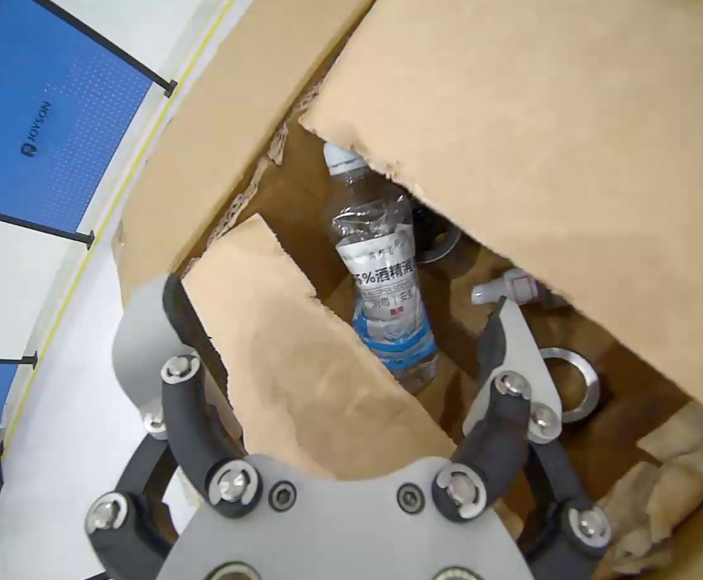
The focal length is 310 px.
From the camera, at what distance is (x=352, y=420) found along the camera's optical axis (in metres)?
0.122

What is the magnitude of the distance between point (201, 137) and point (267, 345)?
159 mm

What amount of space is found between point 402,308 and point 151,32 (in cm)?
289.2

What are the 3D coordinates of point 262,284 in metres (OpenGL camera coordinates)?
(-0.048, 0.003, -0.161)

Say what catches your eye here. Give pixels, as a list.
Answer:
- clear bottle (386, 287)

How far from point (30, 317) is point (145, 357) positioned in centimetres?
361.0

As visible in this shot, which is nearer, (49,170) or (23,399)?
(49,170)

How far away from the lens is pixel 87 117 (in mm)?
1986

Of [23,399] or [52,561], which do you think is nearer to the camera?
[52,561]

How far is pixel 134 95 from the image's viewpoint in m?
2.105

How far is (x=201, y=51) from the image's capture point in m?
2.056

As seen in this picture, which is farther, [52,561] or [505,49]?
[52,561]

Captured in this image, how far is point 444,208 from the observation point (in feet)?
0.413

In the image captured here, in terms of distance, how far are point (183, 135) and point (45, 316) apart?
136.82 inches

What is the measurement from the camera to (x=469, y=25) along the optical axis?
0.424ft

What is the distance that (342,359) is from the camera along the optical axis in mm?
130

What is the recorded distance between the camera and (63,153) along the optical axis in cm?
200.3

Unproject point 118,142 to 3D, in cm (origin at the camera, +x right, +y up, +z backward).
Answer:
(-179.7, 114.1, -219.9)
